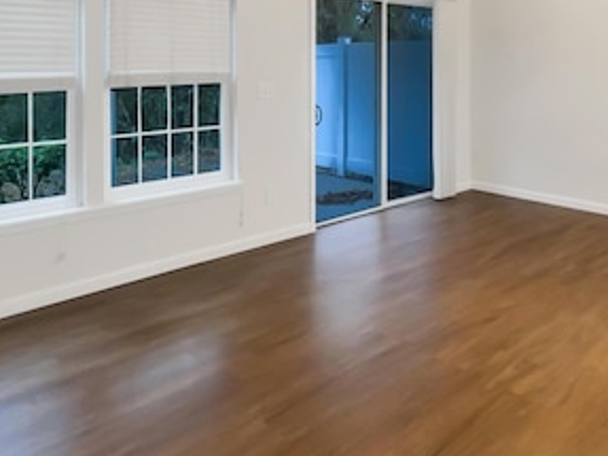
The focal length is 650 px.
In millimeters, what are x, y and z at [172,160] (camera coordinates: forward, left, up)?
(4591, 908, 491)

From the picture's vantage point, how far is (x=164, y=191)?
4.52m

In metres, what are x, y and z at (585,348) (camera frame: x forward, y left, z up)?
(3.24, -1.42, -0.60)

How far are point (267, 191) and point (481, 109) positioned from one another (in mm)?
2869

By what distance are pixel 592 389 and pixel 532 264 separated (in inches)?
70.3

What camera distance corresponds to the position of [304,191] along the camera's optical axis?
17.6ft

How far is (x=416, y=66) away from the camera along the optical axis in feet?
21.2

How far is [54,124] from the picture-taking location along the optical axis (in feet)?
13.0

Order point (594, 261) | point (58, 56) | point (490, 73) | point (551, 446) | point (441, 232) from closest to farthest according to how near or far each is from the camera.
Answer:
point (551, 446), point (58, 56), point (594, 261), point (441, 232), point (490, 73)

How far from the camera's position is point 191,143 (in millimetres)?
4675

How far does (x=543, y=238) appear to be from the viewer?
5.16 metres

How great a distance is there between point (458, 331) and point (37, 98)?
9.01ft

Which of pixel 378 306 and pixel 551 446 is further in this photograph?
pixel 378 306

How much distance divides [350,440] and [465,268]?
2.23m

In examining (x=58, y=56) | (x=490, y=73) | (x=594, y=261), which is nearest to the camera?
(x=58, y=56)

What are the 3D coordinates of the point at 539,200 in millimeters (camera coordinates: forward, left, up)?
(6358, -2363, 289)

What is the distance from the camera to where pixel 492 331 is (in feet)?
11.4

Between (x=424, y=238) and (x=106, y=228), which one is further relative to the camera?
(x=424, y=238)

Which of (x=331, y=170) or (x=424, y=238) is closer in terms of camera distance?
(x=424, y=238)

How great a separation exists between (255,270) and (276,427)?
197cm

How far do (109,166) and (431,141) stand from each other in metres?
3.62

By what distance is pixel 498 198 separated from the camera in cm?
655

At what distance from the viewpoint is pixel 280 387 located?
9.71 feet
